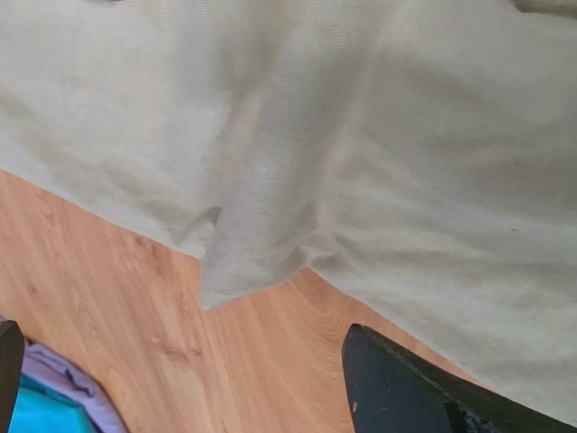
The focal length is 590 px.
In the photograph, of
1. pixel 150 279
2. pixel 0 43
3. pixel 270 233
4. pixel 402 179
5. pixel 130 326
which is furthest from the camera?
pixel 130 326

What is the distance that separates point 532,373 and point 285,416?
15.3 cm

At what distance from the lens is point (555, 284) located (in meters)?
0.169

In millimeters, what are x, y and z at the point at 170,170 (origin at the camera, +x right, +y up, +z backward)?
(-50, 19, -245)

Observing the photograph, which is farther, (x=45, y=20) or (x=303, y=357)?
(x=303, y=357)

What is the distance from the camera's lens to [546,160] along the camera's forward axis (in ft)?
0.497

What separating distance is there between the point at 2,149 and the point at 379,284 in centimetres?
23.4

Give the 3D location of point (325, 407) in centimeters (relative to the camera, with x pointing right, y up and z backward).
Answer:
(1.7, -9.1, -28.0)

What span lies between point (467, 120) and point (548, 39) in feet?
0.087

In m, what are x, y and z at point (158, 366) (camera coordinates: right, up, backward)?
(-0.089, -0.103, -0.386)

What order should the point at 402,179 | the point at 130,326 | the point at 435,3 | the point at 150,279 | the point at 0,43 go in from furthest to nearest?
the point at 130,326 → the point at 150,279 → the point at 0,43 → the point at 402,179 → the point at 435,3

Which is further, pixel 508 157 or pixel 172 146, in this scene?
pixel 172 146

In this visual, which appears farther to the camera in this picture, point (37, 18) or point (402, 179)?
point (37, 18)

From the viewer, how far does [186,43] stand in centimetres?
19.7

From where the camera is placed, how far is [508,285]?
17.8 centimetres

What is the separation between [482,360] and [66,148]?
20.8 centimetres

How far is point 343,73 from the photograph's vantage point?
0.170m

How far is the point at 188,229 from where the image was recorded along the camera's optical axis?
0.864 ft

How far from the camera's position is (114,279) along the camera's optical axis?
34.8 centimetres

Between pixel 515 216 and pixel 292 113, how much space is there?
0.070 m

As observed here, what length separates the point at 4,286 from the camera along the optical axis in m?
0.516

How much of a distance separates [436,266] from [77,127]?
0.569ft

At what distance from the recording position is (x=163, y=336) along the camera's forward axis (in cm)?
35.1
